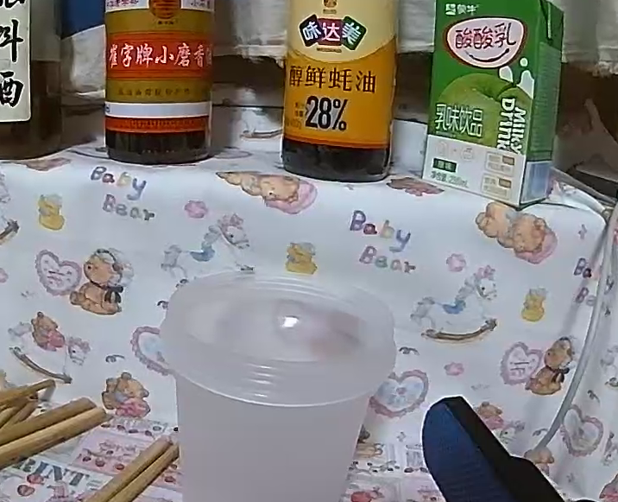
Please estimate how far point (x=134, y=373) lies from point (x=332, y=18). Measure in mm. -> 219
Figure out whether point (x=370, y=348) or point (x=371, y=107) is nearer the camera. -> point (x=370, y=348)
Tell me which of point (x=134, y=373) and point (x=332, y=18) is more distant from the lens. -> point (x=134, y=373)
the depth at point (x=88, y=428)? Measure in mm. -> 273
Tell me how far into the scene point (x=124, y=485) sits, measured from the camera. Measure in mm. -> 231
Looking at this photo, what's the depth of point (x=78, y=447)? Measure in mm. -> 257
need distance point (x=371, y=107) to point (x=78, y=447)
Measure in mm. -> 239
